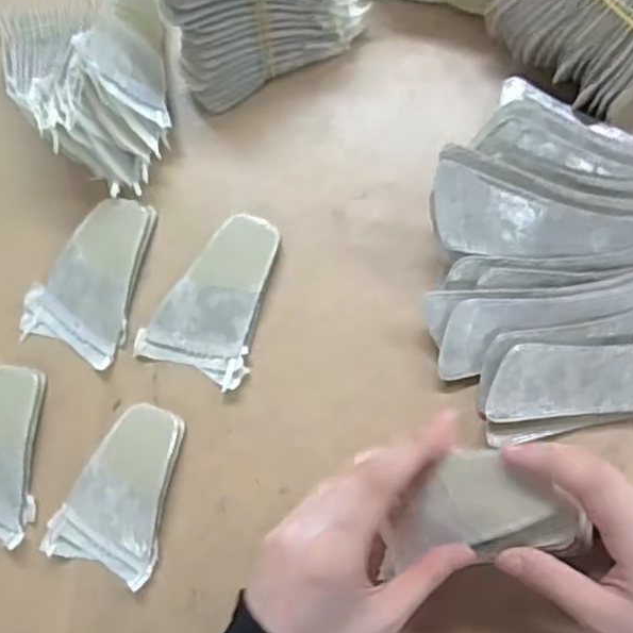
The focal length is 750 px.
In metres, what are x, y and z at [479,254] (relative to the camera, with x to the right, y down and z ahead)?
(0.087, -0.030, 0.413)

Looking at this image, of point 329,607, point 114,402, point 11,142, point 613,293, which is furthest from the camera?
point 11,142

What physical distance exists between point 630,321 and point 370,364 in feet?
0.453

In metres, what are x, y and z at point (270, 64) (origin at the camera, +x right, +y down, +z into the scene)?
(-0.025, -0.138, 0.470)

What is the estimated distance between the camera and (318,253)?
45.0 cm

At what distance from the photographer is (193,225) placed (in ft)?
1.520

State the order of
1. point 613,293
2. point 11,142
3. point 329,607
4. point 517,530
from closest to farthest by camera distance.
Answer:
point 329,607, point 517,530, point 613,293, point 11,142

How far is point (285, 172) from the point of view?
0.469m

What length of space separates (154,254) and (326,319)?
10.8 cm

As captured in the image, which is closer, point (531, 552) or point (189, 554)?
point (531, 552)

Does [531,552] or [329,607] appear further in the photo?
[531,552]

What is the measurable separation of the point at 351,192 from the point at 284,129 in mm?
57

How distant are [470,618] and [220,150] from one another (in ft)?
1.010

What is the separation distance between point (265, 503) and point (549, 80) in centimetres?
28.4

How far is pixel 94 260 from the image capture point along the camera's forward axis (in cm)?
45.4

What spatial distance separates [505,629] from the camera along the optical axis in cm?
36.7

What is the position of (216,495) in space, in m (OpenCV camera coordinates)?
(-0.056, 0.100, 0.410)

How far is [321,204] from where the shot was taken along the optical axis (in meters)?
0.459

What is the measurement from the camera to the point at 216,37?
455mm

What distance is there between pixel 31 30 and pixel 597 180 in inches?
12.79

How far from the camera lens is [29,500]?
42.1 centimetres

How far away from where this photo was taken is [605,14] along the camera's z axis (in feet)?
1.405
